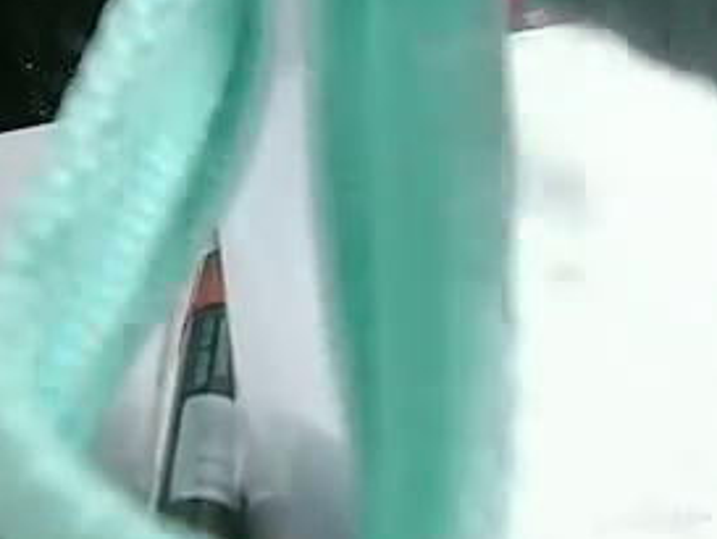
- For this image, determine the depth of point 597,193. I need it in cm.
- It's roughly 42.6 cm from the lens.
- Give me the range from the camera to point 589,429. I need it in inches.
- 13.2 in, roughly.
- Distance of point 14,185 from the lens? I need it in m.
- Maybe 0.428 m.
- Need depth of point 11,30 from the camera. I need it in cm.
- The camera is 52.0 cm from point 11,30.
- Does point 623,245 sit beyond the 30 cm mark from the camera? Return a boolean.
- True
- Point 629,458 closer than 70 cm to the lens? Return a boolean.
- True
